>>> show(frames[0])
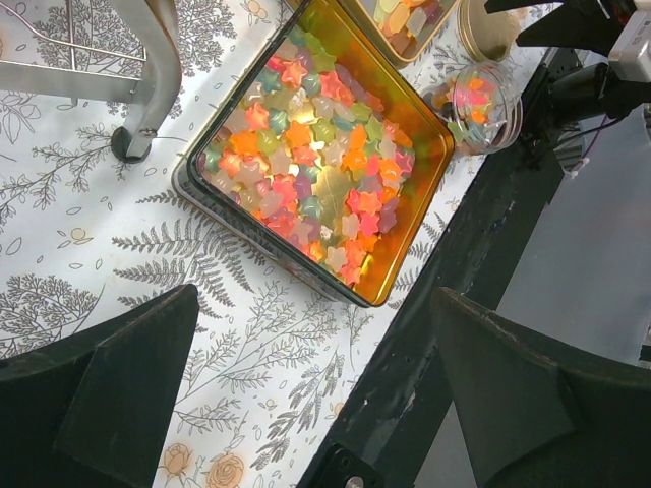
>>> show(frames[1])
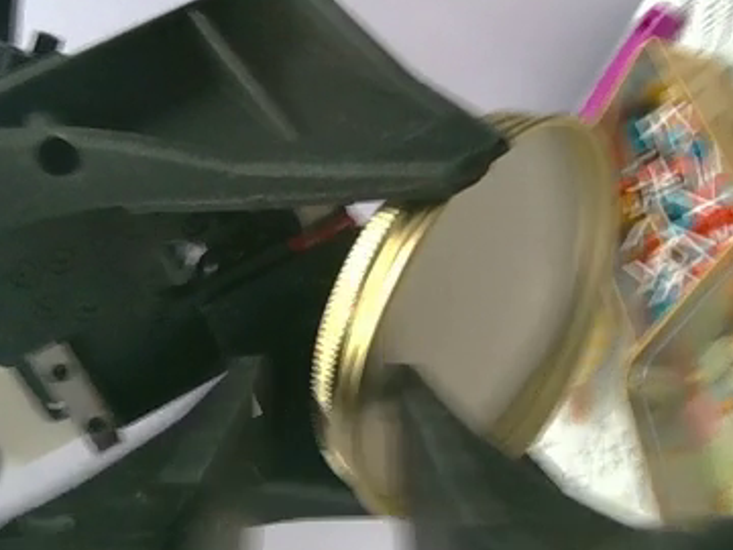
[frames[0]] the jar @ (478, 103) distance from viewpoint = 14.7 inches
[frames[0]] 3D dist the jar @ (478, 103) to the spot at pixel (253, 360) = 12.1 inches
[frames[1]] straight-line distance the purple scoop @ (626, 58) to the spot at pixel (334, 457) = 20.7 inches
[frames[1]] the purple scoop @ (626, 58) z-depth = 23.3 inches
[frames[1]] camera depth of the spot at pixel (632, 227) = 22.7 inches
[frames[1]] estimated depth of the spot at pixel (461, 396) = 6.9 inches
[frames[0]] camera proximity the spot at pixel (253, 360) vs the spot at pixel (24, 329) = the spot at pixel (24, 329)
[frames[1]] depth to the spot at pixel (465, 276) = 6.3 inches
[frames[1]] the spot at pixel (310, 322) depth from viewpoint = 8.8 inches
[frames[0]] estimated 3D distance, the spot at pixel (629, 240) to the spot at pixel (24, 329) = 32.1 inches
